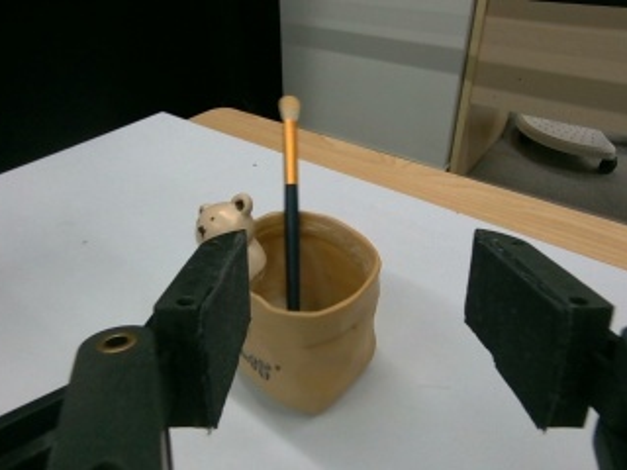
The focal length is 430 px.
Q: Depth-wise, point (563,228) or point (571,404): which comes first?
A: point (571,404)
Q: Give me the difference in range between point (261,108) and point (283,369), the first being farther.
A: roughly 1369 mm
Q: Point (136,302) and point (273,447): which one is nearer to the camera?
A: point (273,447)
Q: How far does point (261,108) sit from point (400,153)?
A: roughly 535 mm
Q: Report the point-to-point distance between point (283,369) and point (571,404).
A: roughly 139 mm
